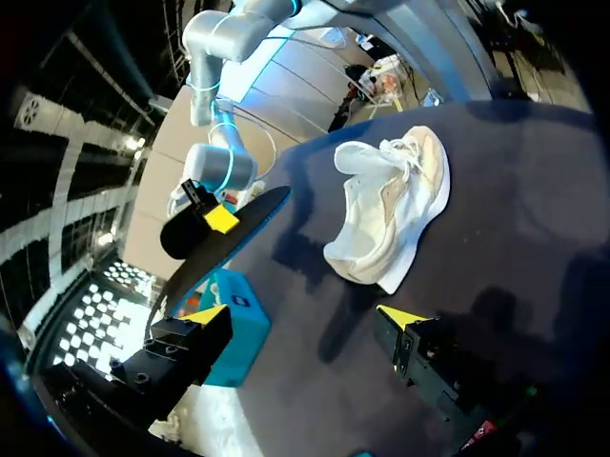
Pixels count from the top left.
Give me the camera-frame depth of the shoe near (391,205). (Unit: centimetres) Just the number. 22.6
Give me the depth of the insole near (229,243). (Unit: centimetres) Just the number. 17.4
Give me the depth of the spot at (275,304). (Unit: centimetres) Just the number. 53.6
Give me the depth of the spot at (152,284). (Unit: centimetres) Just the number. 320.0
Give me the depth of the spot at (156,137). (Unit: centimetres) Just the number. 159.4
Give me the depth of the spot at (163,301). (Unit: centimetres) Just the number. 16.8
